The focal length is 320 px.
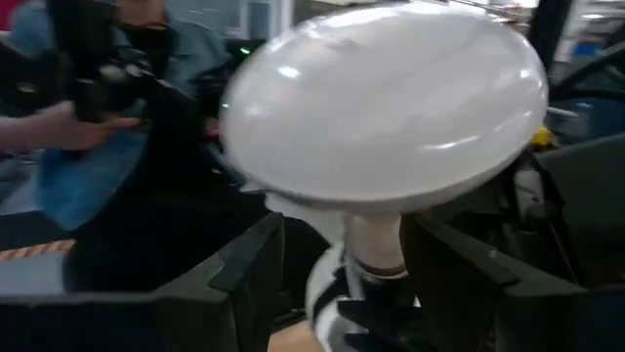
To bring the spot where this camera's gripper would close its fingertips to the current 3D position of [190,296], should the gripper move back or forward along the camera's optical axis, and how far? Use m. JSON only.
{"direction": "back", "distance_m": 0.053}

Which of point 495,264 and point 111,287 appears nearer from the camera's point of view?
point 495,264

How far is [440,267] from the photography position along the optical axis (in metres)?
0.079

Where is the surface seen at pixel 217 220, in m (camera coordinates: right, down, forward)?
(-0.173, 0.083, 0.595)

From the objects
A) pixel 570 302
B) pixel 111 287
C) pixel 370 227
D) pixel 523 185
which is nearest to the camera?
pixel 570 302

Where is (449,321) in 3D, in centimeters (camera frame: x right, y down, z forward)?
(3.4, 3.5, 7.7)

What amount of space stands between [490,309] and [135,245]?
25.35 inches

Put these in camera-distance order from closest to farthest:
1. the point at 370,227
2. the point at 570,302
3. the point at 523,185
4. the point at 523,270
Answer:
the point at 570,302 → the point at 523,270 → the point at 370,227 → the point at 523,185

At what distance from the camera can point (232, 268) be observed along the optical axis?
67 mm

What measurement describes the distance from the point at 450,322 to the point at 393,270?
0.065 meters

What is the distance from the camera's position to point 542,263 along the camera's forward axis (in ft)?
0.462

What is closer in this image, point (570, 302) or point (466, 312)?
point (570, 302)

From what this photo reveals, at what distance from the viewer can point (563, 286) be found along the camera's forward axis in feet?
0.194

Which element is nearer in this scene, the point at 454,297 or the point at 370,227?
the point at 454,297

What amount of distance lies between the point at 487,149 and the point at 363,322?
110 mm

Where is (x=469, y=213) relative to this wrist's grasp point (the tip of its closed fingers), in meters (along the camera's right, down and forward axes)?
(0.075, 0.002, 0.060)

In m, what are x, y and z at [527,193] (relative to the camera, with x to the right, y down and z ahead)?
(0.114, 0.009, 0.163)

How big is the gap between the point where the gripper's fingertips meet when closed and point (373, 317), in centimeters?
7.1

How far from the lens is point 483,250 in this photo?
7.5 cm

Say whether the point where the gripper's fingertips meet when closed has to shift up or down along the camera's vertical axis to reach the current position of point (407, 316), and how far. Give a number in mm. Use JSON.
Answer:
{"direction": "down", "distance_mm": 48}

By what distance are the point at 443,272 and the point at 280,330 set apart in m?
0.327

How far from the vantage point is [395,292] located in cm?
14.9

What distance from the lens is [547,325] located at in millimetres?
49

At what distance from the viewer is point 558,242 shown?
0.137 metres

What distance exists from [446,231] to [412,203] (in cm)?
1.2

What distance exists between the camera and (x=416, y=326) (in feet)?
0.475
